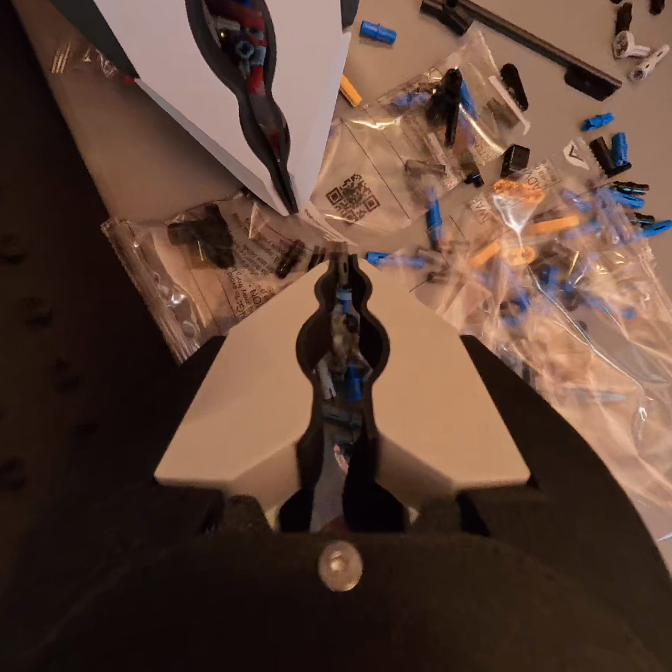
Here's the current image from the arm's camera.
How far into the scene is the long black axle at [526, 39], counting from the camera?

Approximately 6.4 in.

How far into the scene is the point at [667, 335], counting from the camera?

Approximately 6.8 in.

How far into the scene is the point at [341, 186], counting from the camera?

Approximately 6.1 in.

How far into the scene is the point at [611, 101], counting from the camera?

Approximately 6.8 in.

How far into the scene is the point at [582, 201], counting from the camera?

Approximately 6.5 in.

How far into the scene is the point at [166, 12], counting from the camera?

Approximately 3.4 in.

